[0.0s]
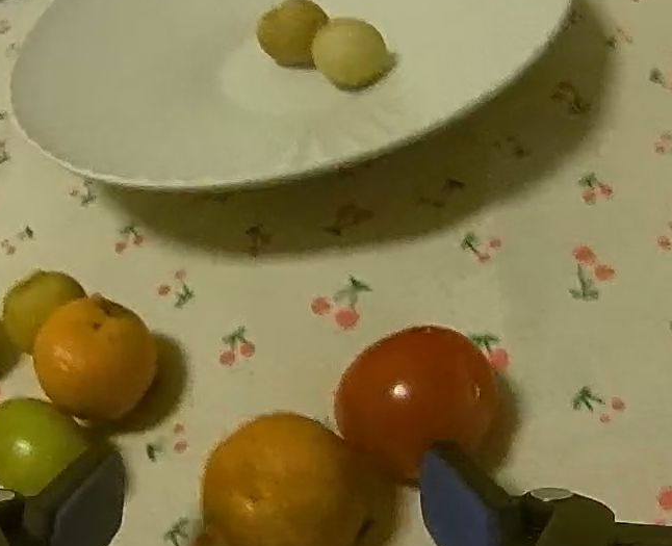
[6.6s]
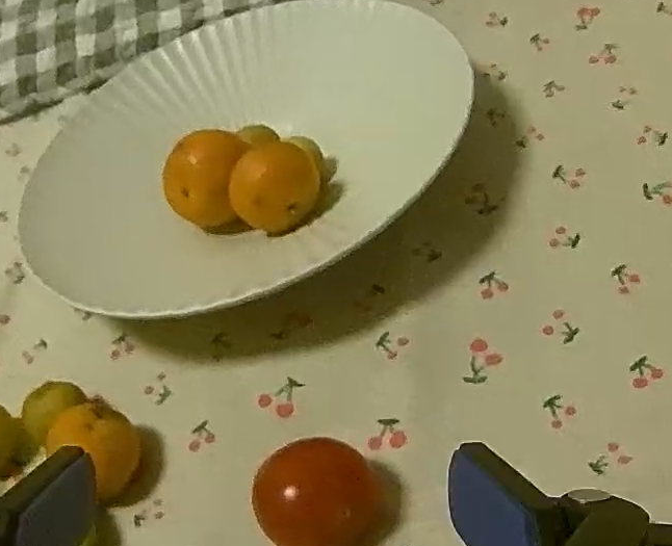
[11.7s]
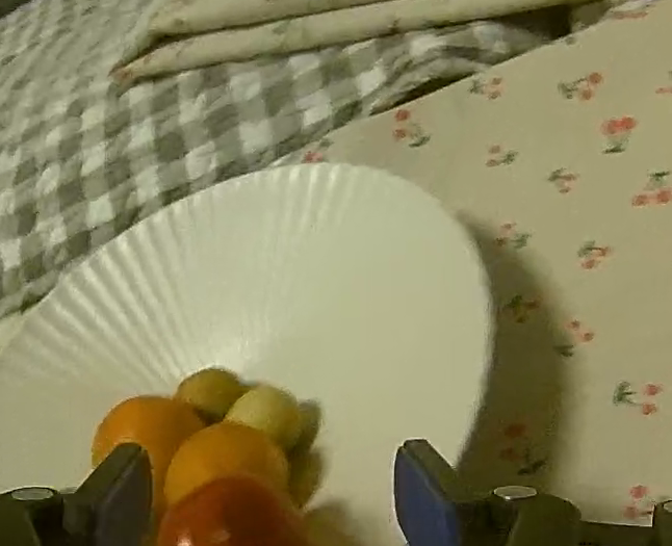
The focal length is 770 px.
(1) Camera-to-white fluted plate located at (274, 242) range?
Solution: 29.8 cm.
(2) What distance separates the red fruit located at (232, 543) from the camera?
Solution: 17.9 cm.
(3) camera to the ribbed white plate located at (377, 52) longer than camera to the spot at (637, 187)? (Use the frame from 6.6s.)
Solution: Yes.
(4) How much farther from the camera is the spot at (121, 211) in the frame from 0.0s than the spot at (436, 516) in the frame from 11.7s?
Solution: 16.6 cm.
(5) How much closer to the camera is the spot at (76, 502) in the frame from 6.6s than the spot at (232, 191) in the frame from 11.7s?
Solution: 20.4 cm.
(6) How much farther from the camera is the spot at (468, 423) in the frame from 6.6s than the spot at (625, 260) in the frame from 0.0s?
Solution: 3.5 cm.
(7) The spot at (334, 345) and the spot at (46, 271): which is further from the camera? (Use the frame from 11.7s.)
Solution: The spot at (46, 271).
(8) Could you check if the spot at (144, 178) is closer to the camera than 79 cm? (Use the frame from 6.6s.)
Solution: Yes.
